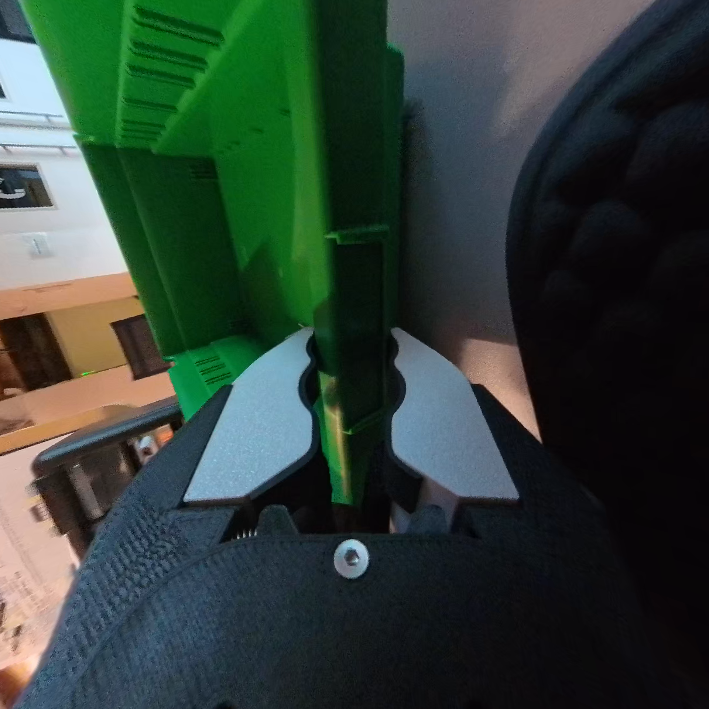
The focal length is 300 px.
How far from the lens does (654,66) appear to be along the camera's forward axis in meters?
0.06

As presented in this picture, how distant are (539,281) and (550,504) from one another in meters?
0.06

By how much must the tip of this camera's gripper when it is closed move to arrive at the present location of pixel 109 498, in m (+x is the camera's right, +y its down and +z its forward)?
(-0.223, 0.141, 0.128)

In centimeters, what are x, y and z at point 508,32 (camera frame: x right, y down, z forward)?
(4.3, -9.0, 8.3)

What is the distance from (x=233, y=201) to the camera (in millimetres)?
279

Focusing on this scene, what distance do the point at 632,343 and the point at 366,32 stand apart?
10.2 cm

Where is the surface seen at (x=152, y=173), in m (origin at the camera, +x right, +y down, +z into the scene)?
(-0.182, -0.164, 0.268)

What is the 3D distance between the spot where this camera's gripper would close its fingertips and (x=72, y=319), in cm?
661.0

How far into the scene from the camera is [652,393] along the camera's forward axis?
6.8 cm

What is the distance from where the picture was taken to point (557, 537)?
0.06m

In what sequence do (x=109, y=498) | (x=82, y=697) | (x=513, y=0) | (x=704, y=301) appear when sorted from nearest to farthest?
(x=82, y=697)
(x=704, y=301)
(x=513, y=0)
(x=109, y=498)

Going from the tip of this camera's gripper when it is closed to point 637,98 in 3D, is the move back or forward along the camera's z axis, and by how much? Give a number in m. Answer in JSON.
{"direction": "back", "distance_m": 0.086}

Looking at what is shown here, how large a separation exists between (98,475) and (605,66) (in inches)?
15.29

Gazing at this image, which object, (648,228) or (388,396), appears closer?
(648,228)

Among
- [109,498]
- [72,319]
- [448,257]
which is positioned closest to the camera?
[448,257]

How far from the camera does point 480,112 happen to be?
0.10 metres

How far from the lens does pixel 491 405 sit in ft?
0.28

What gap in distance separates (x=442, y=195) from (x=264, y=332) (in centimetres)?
25.0

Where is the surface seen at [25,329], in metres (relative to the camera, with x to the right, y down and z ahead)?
(-5.169, -0.397, 4.671)

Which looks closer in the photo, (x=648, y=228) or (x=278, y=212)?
(x=648, y=228)

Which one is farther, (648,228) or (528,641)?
(648,228)

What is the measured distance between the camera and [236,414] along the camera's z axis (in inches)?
3.26

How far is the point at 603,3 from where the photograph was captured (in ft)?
0.22

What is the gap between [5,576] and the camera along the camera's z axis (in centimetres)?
39.3

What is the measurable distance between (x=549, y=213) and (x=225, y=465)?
0.327ft

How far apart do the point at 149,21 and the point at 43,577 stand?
24.74 inches

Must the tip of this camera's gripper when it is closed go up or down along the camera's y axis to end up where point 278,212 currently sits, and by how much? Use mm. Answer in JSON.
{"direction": "up", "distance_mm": 92}
